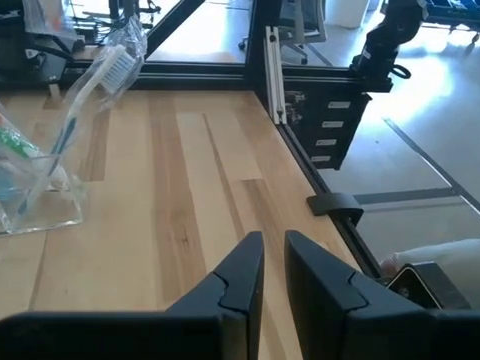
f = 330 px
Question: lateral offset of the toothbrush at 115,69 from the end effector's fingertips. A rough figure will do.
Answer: 10 centimeters left.

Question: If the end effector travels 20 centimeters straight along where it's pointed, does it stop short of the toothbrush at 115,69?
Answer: No.

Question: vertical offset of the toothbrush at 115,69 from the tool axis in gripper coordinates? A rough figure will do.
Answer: 5 centimeters up.

